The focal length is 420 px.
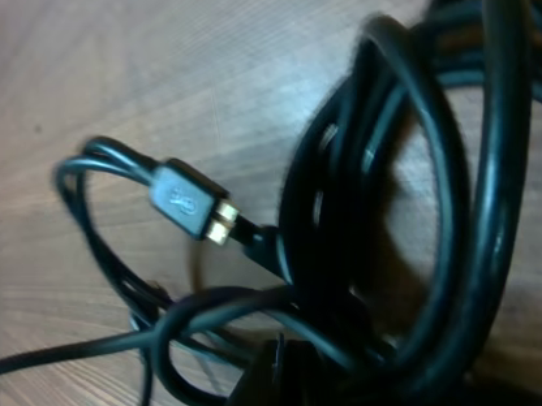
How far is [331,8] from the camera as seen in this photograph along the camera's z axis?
137 mm

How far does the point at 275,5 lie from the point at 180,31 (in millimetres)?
61

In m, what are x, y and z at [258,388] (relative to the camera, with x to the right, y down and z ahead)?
(-0.002, 0.030, 0.068)

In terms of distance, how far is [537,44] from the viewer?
8.8cm

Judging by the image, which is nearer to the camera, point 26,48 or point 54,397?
point 26,48

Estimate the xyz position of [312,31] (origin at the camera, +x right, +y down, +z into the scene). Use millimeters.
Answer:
(14, -58, 143)

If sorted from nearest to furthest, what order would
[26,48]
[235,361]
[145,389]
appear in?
[235,361]
[145,389]
[26,48]

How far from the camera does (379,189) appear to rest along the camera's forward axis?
0.129 meters

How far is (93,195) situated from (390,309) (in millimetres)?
219

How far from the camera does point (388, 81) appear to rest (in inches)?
4.41

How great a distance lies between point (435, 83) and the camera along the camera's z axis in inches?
3.46

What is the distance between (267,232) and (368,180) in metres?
0.034

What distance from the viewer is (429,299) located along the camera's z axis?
0.303ft

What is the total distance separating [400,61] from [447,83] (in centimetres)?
2.4

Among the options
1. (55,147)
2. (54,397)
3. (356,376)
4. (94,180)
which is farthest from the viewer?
(54,397)

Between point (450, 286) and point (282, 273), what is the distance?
5.5cm

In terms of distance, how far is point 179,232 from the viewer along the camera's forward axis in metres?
0.213

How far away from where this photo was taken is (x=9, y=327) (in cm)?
47.5

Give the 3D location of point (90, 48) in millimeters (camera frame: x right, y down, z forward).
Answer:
(-111, -95, 264)

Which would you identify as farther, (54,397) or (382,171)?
(54,397)

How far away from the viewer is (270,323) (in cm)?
17.1

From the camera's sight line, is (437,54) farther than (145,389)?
No
